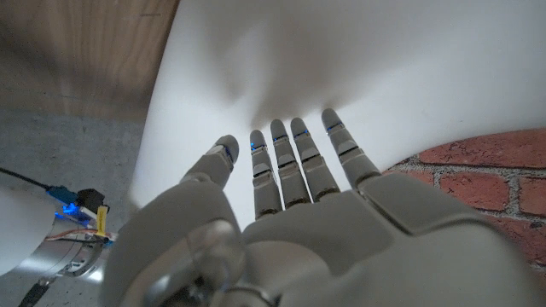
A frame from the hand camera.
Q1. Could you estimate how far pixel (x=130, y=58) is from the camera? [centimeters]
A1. about 24.5 centimeters

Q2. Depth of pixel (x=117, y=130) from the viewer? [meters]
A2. about 0.630 meters

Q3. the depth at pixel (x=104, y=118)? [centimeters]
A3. about 58.9 centimeters

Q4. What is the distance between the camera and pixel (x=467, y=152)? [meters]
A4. about 0.355 meters

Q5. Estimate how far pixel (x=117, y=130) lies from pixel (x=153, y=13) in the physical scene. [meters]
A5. about 0.611 meters

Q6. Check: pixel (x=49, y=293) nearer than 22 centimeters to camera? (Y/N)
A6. N

